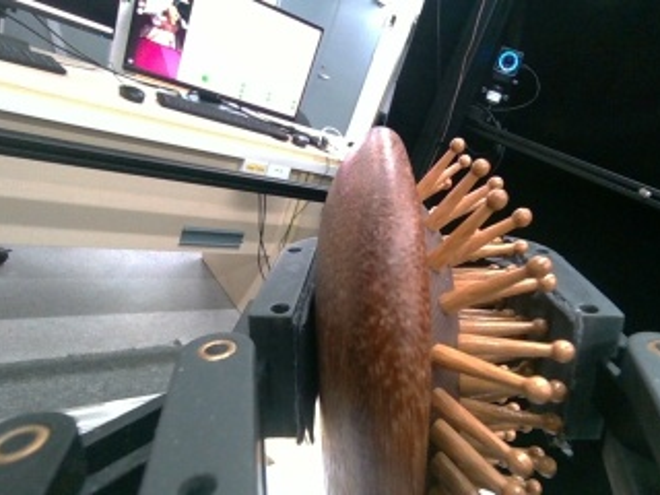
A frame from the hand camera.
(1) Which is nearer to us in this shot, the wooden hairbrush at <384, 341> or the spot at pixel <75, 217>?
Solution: wooden hairbrush at <384, 341>
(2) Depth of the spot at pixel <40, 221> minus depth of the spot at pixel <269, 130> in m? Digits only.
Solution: -0.34
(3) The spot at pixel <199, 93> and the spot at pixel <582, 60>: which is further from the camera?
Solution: spot at pixel <199, 93>
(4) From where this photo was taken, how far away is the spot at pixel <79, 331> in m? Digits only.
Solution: 1.49
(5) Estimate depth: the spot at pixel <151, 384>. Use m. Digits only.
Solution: 1.38
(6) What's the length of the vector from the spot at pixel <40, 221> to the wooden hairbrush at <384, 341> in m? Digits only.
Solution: 1.42
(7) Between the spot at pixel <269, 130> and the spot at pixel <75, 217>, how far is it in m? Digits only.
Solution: 0.66
